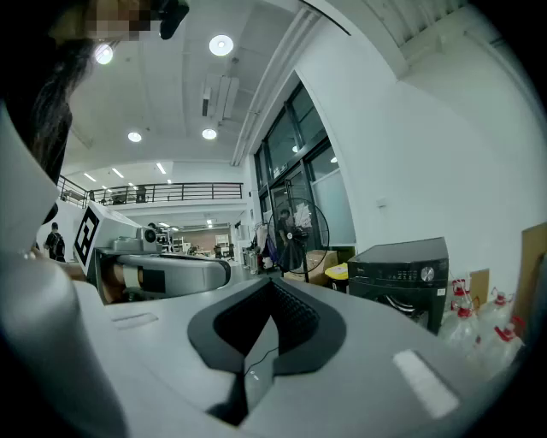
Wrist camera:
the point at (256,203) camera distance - 472.2 cm.
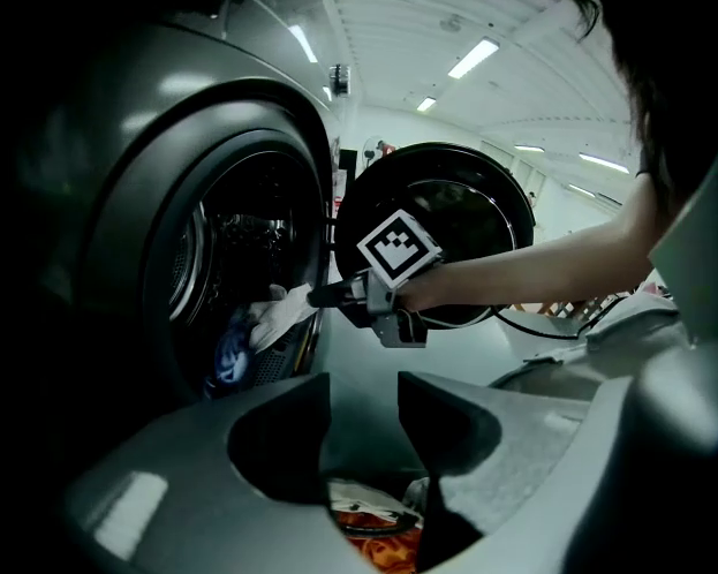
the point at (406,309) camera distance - 22.2 cm.
